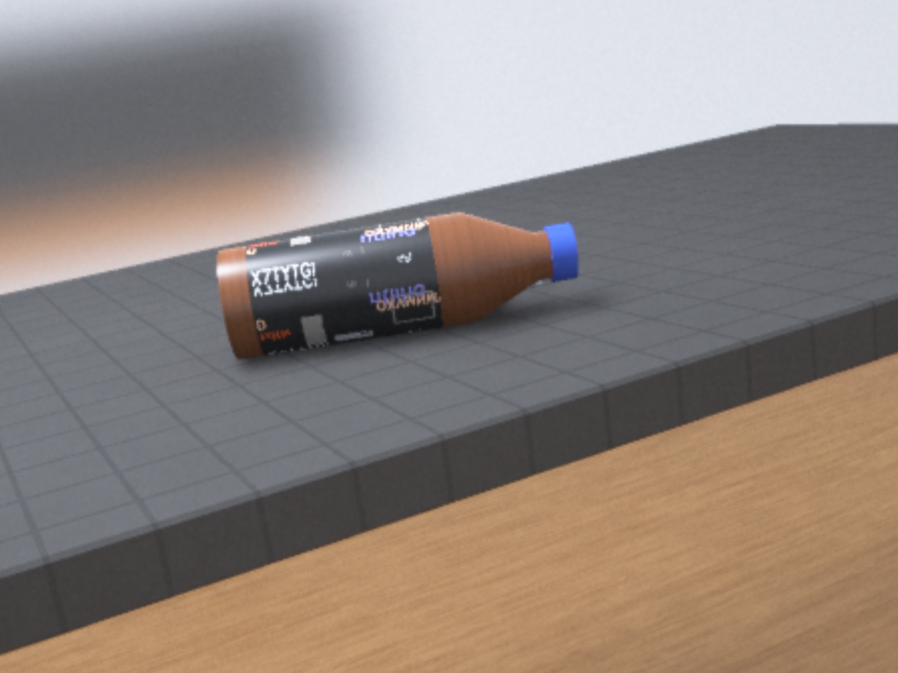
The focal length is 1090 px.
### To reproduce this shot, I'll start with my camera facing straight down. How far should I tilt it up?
roughly 75 deg

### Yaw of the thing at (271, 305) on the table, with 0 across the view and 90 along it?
roughly 5 deg

